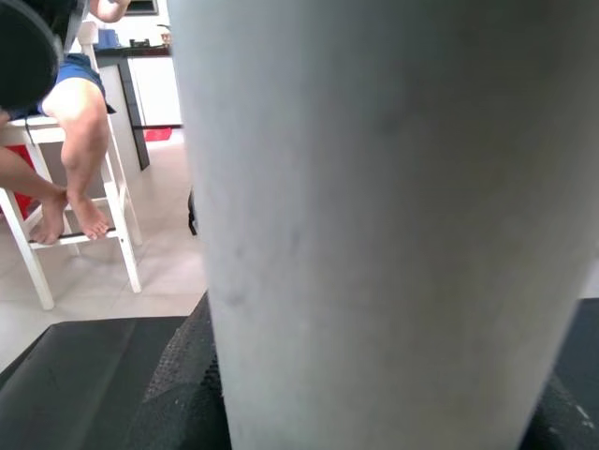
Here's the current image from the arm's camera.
Check whether the spot at pixel (169, 402) lies at a greater depth than the spot at pixel (26, 423).
A. No
B. Yes
A
distance from camera to the spot at pixel (94, 112)?
A. 103.7 centimeters
B. 205.3 centimeters
A
The spot at pixel (169, 402) from the spot at pixel (26, 423), distance?
A. 11.9 centimeters
B. 23.5 centimeters
B
Looking at this photo, what's the depth of the spot at pixel (427, 290)?
A. 7.2 centimeters
B. 2.2 centimeters
C. 3.3 centimeters
D. 4.9 centimeters
D
From this vantage point, how far off is the spot at pixel (307, 259)?
A. 5.1 centimeters
B. 2.8 centimeters
A
The spot at pixel (327, 389) — depth?
A. 10.9 centimeters
B. 5.9 centimeters
C. 1.7 centimeters
D. 3.2 centimeters
B
dist the spot at pixel (307, 259) to the spot at pixel (327, 389)? In cm, please.
2.3 centimeters
What distance separates the spot at pixel (300, 73) from the camera?
A. 4.3 centimeters
B. 27.1 centimeters
C. 8.0 centimeters
D. 14.7 centimeters
A
